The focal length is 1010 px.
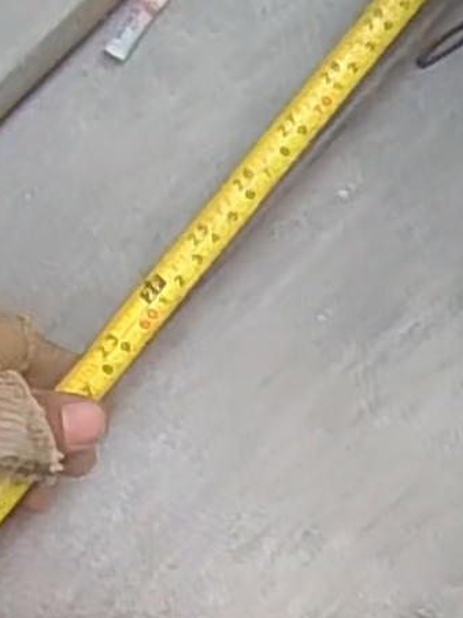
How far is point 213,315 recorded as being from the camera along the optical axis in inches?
16.09

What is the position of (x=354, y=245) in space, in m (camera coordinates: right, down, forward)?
(0.049, -0.025, 0.407)

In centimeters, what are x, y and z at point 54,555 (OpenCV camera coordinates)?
(-7.1, 9.8, 40.3)

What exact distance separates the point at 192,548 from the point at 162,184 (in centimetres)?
14.7

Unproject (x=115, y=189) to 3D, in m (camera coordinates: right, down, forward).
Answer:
(-0.046, -0.048, 0.415)

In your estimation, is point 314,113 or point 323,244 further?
point 323,244

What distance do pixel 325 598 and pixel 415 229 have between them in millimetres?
152

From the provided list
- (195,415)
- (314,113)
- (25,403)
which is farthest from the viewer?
(195,415)

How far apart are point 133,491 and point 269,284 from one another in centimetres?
9.9

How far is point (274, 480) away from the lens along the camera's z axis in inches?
15.82

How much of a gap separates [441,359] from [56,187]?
17.0cm

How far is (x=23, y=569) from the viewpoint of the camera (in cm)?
40.3

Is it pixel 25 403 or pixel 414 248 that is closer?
pixel 25 403

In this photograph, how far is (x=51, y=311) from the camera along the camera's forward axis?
413 millimetres

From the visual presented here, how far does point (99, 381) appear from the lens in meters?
0.354

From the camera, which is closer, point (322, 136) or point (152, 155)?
point (322, 136)

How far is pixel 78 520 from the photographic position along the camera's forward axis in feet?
1.326

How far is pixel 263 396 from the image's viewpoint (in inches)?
15.92

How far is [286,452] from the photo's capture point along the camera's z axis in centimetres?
40.3

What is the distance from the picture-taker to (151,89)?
0.416 metres

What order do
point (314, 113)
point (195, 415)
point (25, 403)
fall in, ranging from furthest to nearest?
point (195, 415), point (314, 113), point (25, 403)

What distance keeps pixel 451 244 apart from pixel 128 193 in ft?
0.432
